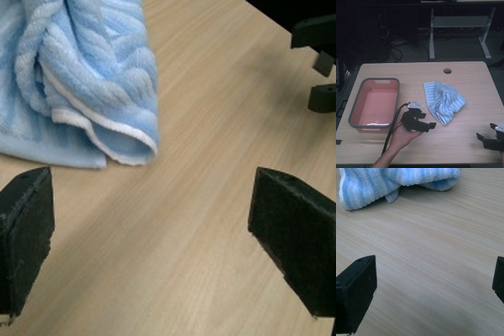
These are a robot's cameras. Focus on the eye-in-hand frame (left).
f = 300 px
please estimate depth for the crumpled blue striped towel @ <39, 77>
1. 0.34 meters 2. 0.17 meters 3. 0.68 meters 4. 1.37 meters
2
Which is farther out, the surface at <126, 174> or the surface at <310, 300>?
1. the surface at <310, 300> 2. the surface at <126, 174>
2
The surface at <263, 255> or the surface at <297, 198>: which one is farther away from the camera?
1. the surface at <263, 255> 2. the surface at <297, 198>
1
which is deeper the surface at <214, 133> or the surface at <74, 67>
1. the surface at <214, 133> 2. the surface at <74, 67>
1
